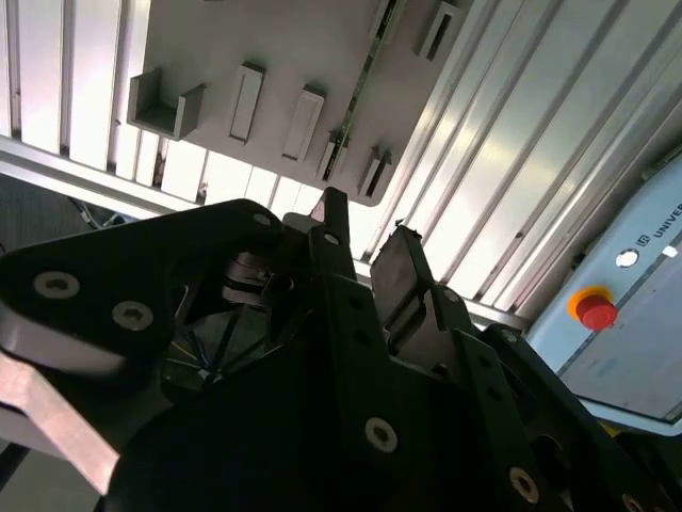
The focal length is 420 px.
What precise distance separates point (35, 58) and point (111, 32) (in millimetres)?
66

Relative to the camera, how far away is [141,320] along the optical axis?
0.228 feet

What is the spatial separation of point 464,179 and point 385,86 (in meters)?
0.103

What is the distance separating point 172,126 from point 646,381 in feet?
1.631

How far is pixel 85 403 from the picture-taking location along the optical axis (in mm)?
63

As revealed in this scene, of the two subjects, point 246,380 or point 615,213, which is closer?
point 246,380

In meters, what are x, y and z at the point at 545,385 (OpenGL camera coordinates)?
(0.052, -0.034, -0.106)

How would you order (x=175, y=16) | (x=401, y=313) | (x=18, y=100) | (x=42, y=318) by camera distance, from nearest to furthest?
(x=42, y=318)
(x=401, y=313)
(x=175, y=16)
(x=18, y=100)

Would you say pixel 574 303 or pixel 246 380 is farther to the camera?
pixel 574 303

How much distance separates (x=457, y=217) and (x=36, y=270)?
1.124 ft

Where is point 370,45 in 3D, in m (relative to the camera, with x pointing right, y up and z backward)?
(0.022, 0.146, -0.296)

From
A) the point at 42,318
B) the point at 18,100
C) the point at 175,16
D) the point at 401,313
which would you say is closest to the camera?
the point at 42,318

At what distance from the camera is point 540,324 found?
0.384 meters

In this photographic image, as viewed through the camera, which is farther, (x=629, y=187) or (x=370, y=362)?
(x=629, y=187)

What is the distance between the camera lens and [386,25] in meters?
0.269

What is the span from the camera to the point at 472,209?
1.208 ft

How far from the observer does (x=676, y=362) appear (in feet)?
1.329

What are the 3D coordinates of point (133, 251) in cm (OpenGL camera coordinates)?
(-4.0, 0.0, -8.2)

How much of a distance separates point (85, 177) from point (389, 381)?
0.385 meters

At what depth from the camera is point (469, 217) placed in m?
0.372

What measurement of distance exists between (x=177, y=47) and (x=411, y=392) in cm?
31.0

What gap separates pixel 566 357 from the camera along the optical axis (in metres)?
0.397

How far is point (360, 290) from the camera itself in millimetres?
98
